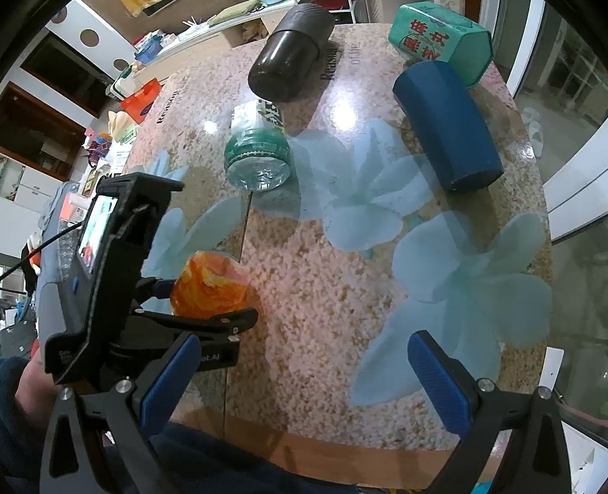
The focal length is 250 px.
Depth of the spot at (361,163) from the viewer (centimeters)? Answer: 23.1 centimeters from the camera.
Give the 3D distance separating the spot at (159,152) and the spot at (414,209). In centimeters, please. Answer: Around 38.7 centimeters.
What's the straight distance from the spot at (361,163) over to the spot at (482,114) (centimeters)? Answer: Approximately 17.7 centimeters.
